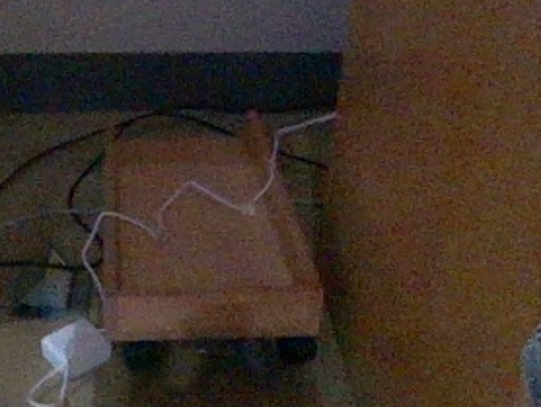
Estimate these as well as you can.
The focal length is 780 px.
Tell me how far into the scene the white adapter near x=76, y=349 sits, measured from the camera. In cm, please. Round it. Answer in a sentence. The white adapter near x=76, y=349 appears at a camera distance of 86 cm.
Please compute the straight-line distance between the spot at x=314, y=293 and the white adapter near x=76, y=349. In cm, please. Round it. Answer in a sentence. Measured point to point, the spot at x=314, y=293 and the white adapter near x=76, y=349 are 28 cm apart.
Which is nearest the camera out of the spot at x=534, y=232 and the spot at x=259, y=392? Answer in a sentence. Of the spot at x=534, y=232 and the spot at x=259, y=392, the camera is closer to the spot at x=534, y=232.
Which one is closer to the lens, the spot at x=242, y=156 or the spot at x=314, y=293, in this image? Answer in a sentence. The spot at x=242, y=156 and the spot at x=314, y=293 differ in depth, and the closer of them is the spot at x=314, y=293.
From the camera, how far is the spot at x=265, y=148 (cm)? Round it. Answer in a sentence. The z-distance from the camera to the spot at x=265, y=148 is 119 cm.
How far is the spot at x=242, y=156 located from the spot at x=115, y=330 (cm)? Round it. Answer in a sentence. In the real scene, the spot at x=242, y=156 and the spot at x=115, y=330 are separated by 43 cm, point to point.
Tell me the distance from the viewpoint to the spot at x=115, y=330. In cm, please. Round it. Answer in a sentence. Relative to the camera, the spot at x=115, y=330 sits at a depth of 86 cm.
